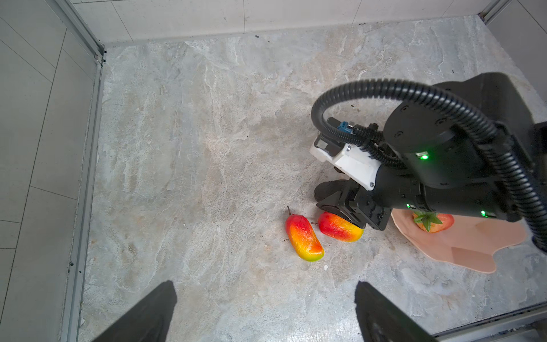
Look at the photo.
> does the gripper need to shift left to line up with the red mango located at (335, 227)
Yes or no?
No.
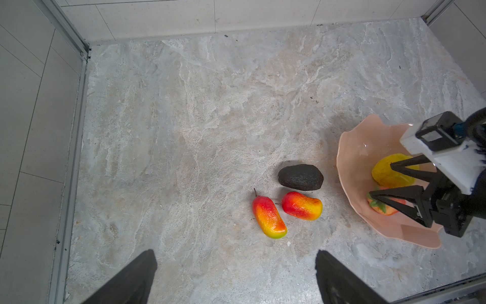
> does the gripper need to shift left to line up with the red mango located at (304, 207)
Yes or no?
No.
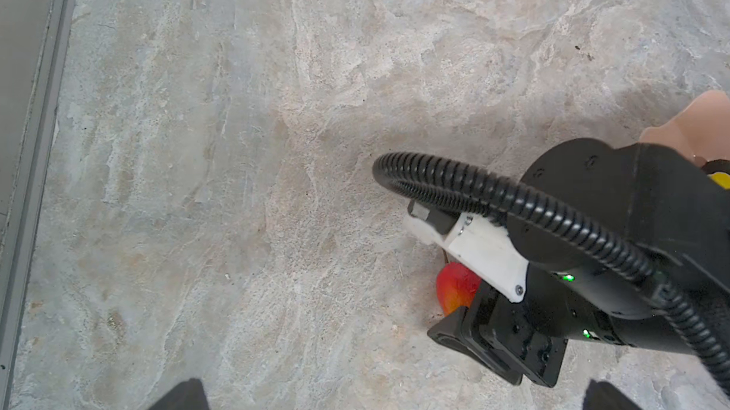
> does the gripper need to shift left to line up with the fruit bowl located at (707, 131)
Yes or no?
No.
